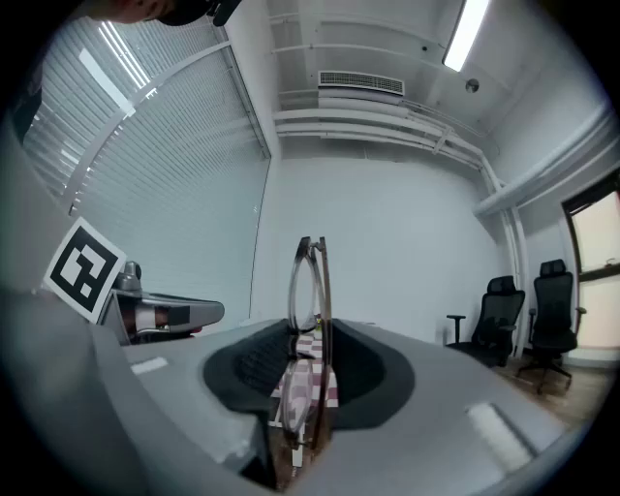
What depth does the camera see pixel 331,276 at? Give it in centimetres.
Around 133.1 centimetres.

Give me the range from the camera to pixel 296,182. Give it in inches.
Pixel 296,182 sits about 61.8 inches away.

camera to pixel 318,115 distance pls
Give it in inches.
46.3 inches, roughly.

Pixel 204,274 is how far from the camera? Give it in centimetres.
It's about 62.0 centimetres away.

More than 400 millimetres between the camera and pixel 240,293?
Yes.

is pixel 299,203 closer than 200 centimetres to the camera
Yes.

